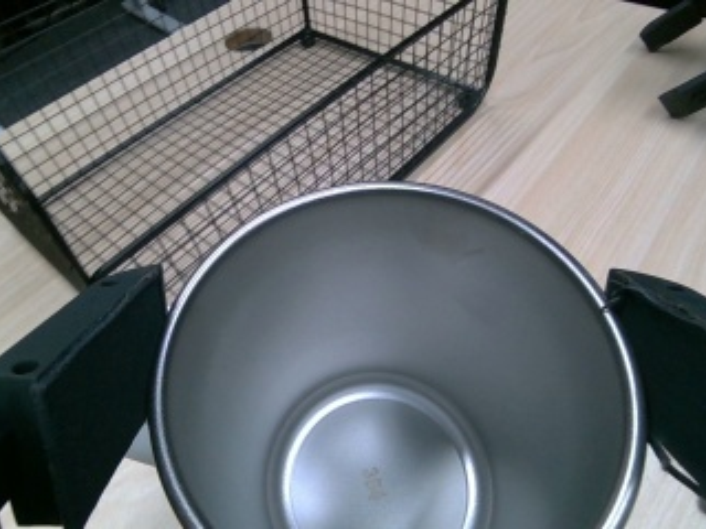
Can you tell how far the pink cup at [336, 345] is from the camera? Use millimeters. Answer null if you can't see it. null
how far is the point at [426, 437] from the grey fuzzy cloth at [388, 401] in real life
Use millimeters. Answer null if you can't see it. null
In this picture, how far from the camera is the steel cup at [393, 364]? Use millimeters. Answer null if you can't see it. 123
